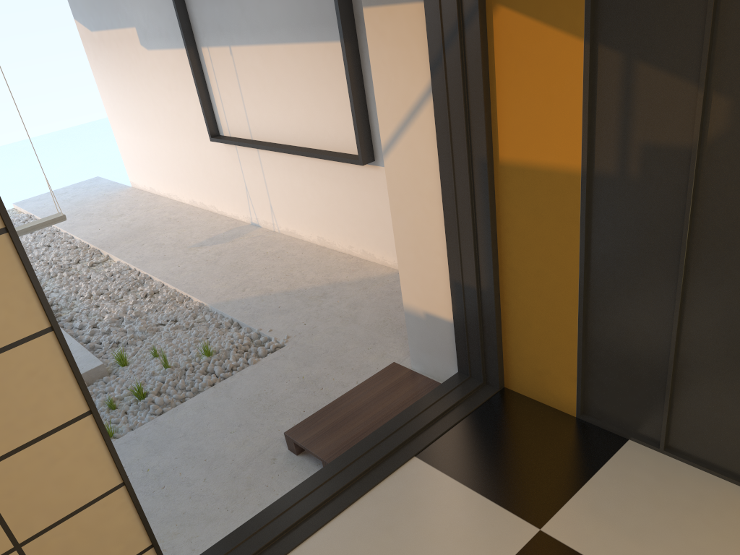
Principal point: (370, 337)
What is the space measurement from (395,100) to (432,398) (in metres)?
1.28

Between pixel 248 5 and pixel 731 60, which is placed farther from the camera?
pixel 248 5

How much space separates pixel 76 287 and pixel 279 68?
7.74 ft

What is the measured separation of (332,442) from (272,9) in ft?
9.80

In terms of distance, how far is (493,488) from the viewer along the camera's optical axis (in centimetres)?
236

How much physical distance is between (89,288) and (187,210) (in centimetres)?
165

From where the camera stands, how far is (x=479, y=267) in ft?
8.55

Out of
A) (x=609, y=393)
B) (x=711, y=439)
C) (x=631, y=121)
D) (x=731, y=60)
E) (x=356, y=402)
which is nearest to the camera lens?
(x=731, y=60)

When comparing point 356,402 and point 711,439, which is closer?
point 711,439

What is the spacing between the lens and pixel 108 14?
597cm

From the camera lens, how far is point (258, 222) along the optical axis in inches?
221

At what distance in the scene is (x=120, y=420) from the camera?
11.1ft

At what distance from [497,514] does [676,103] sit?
1423 millimetres

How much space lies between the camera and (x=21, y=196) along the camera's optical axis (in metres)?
10.8

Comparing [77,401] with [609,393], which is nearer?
[77,401]

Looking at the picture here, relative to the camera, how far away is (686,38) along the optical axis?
1.72 metres

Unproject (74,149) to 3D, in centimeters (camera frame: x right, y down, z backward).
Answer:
(-637, -405, -1376)

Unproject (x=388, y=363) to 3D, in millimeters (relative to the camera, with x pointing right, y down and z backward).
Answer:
(99, 140, -3426)

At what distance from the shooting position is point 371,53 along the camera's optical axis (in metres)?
2.58

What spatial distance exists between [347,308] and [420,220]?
1.35 m

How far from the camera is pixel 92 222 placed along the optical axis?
6.50m

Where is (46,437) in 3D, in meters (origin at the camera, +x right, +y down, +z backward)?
(-0.83, 0.26, -1.64)

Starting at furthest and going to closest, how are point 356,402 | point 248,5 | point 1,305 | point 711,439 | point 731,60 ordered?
point 248,5 → point 356,402 → point 711,439 → point 731,60 → point 1,305
